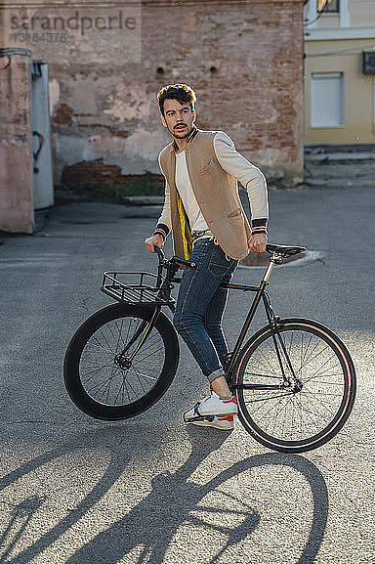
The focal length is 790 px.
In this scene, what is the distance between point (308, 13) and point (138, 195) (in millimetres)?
16057

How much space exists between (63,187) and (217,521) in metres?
17.3

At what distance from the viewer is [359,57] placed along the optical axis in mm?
31292

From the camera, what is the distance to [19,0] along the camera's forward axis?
19094mm

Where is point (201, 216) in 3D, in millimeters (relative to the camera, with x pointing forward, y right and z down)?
(4313, 77, -357)

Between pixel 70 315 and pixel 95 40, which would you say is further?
pixel 95 40

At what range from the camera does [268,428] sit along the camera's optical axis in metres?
4.23

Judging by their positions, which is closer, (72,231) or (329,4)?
(72,231)

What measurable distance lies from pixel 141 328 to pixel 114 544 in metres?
1.54

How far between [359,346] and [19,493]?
331cm

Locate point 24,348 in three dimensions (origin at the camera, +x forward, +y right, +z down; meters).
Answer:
(6.31, -1.30, 0.53)

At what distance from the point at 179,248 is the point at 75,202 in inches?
560

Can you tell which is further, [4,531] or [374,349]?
[374,349]

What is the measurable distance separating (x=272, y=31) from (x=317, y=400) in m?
16.6

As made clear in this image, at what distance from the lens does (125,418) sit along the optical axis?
4670 mm

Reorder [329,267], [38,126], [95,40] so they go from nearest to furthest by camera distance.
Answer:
[329,267] → [38,126] → [95,40]

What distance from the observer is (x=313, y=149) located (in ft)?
98.0

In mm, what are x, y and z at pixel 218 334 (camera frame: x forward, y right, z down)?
(4577, 178, 306)

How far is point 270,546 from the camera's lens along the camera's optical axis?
3.17m

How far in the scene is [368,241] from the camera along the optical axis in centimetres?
1157

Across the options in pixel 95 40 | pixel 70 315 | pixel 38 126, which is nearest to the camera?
pixel 70 315

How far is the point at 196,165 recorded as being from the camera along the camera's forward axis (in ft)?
13.6

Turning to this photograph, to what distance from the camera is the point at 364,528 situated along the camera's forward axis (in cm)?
331
